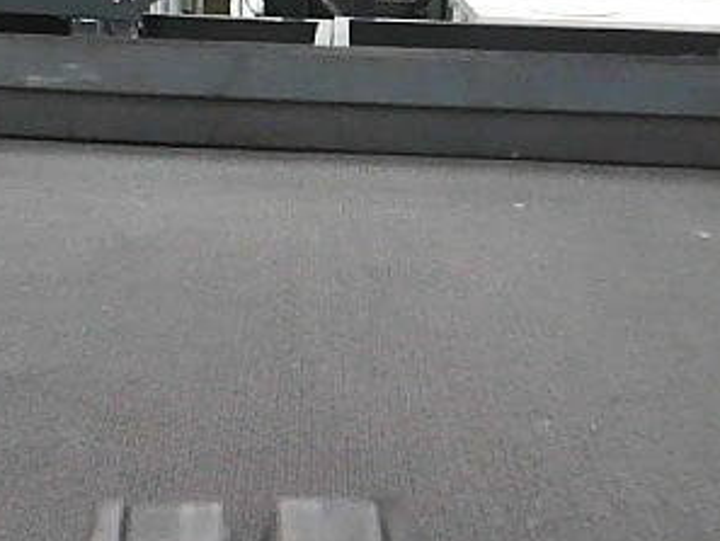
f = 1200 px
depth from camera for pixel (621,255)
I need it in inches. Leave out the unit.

29.5

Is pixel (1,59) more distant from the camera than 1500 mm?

No.

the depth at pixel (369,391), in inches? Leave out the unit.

21.3

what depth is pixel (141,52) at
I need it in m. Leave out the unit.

0.903

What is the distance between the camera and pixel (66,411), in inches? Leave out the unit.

19.8

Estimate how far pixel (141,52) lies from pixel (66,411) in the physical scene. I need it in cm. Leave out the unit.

46.1

